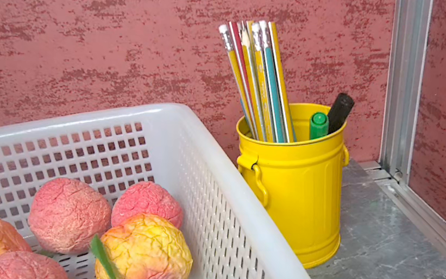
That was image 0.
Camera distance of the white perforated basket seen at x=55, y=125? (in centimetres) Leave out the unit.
38.9

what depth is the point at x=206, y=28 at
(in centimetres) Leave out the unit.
45.4

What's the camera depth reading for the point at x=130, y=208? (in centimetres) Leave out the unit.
33.6

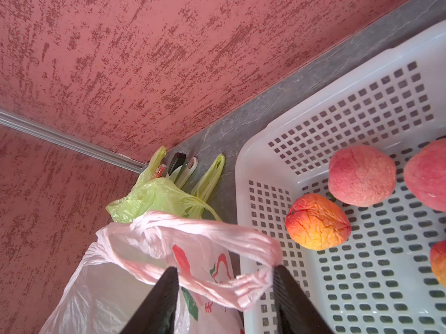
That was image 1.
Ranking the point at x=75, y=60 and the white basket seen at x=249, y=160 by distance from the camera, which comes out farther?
point at x=75, y=60

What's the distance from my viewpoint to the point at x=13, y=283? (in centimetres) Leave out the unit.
57.1

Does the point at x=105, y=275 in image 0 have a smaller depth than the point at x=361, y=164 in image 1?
No.

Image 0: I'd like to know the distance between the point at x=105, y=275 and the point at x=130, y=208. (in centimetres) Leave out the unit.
7.6

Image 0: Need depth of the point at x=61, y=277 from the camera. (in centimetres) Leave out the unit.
26.9

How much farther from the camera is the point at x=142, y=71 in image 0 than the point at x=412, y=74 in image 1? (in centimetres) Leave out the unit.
26.7

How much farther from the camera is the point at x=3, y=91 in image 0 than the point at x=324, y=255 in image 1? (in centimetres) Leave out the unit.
18.7

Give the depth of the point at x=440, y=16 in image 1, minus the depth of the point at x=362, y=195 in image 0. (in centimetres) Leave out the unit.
-14.1

